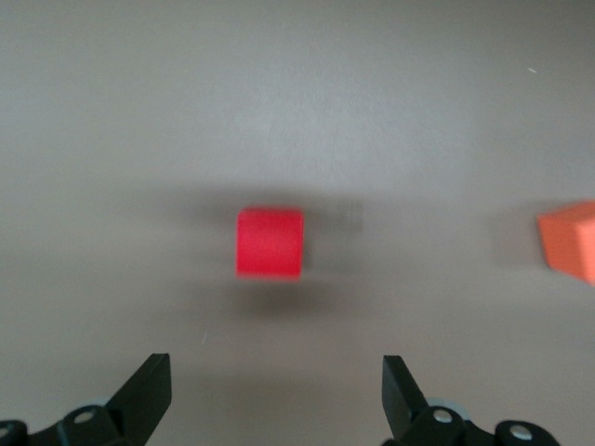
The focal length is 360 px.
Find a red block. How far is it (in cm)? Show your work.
Pixel: (270, 232)
Endpoints: (237, 242), (302, 244)
Size in pixels = √((302 - 237)² + (244 - 242)²) = 65 px
Real size ≈ 4.9 cm
Distance from the camera = focal length × real size / size in pixels = 360 × 4.9 / 65 = 27.1 cm
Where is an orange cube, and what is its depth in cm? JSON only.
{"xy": [567, 228], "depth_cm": 28.3}
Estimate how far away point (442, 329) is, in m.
0.336
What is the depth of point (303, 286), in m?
0.328
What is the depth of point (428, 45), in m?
0.294
